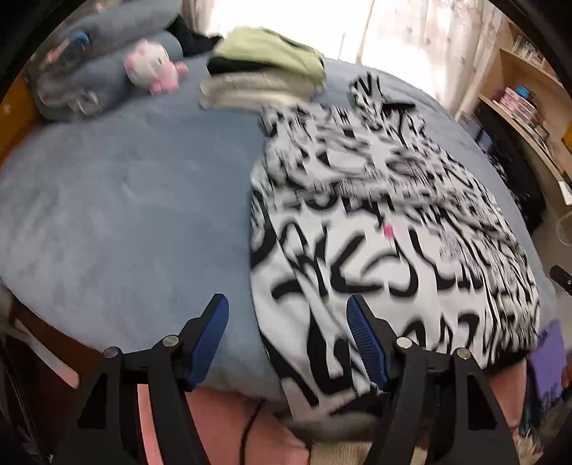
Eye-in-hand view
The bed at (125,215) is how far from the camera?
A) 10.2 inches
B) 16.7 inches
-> A
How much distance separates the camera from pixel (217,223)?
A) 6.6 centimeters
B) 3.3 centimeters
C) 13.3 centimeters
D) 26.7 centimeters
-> D
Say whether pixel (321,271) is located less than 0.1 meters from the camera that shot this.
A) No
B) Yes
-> A
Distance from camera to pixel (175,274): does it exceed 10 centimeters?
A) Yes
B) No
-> A
